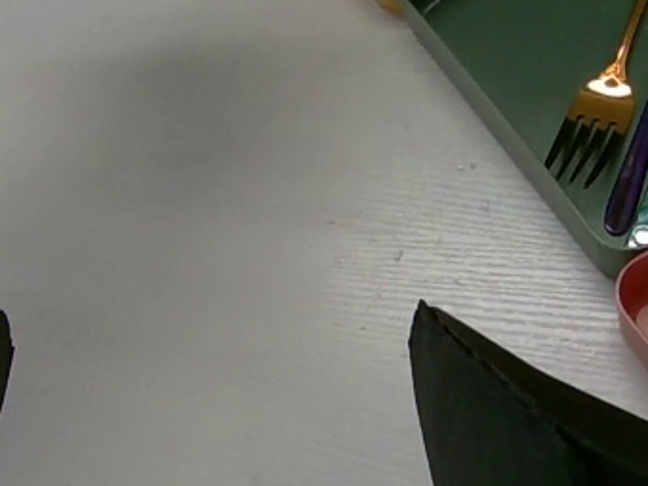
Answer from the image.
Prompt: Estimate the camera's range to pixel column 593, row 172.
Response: 33.7 cm

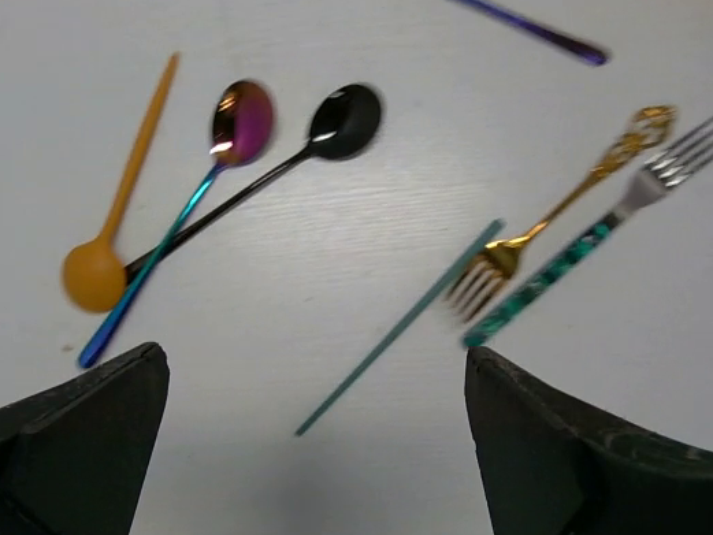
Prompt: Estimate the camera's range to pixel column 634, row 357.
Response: 35.2 cm

